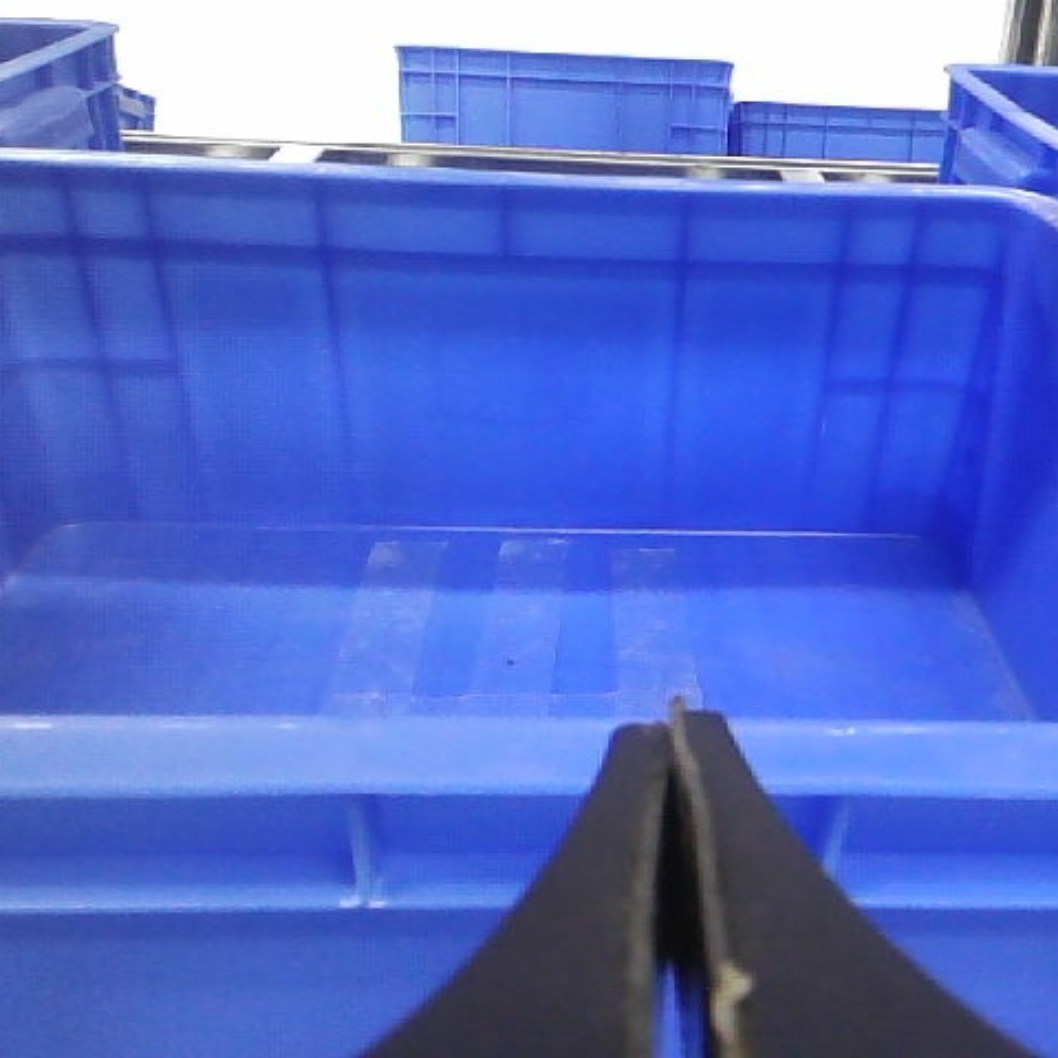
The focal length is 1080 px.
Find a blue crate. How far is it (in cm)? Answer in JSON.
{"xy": [472, 98], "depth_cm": 141.9}
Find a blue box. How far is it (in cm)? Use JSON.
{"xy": [772, 131], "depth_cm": 175.1}
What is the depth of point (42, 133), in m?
0.579
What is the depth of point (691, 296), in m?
0.438
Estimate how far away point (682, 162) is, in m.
1.110
